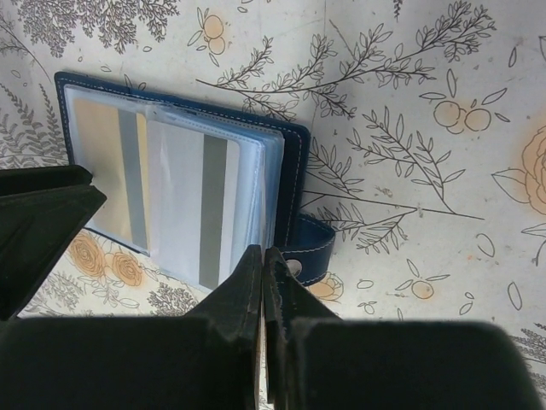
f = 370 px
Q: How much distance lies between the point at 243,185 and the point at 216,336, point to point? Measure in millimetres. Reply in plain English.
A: Between the point at 243,185 and the point at 216,336, the distance is 134 mm.
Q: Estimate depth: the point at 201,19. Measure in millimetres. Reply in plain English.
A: The range from the camera to the point at 201,19 is 165 mm.
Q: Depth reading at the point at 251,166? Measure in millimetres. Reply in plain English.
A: The point at 251,166 is at a depth of 163 mm.
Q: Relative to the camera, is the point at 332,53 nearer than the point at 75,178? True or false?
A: True.
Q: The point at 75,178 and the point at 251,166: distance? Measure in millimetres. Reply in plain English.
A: The distance of the point at 75,178 from the point at 251,166 is about 121 mm.
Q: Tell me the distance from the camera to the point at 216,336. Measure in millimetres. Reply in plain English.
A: The distance between the camera and the point at 216,336 comes out to 38 mm.
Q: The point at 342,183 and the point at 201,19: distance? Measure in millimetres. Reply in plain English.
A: The vector from the point at 342,183 to the point at 201,19 has a length of 97 mm.
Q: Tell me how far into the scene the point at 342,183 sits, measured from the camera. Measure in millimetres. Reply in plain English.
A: Seen from the camera, the point at 342,183 lies at a depth of 164 mm.
